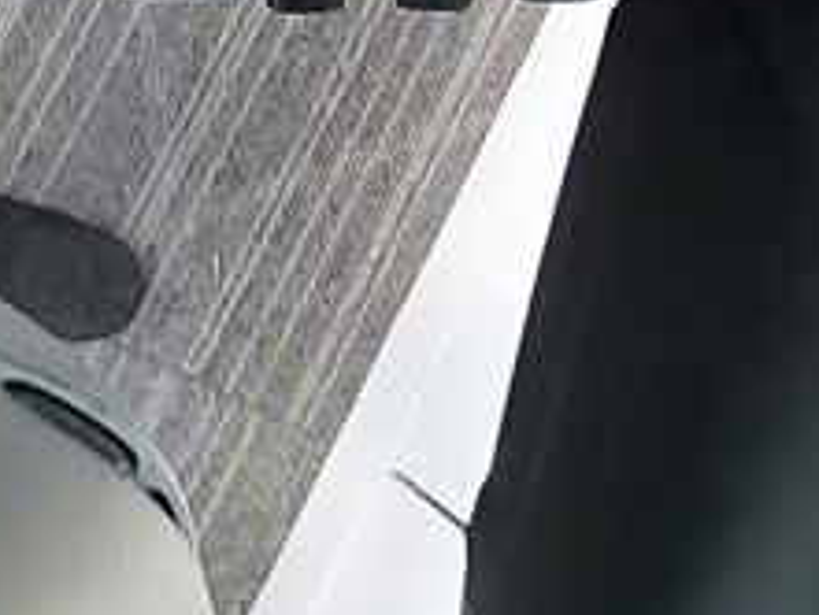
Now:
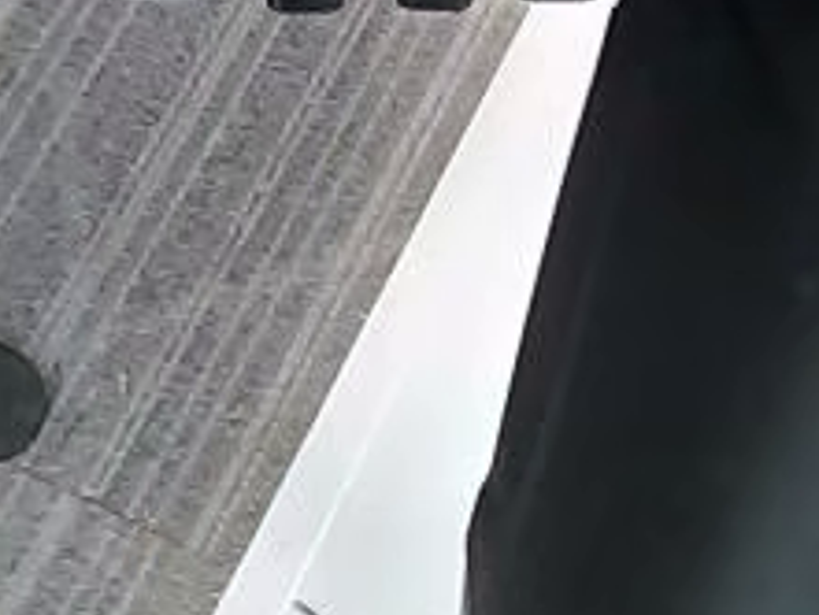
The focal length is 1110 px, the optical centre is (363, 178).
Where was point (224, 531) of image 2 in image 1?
[320, 405]
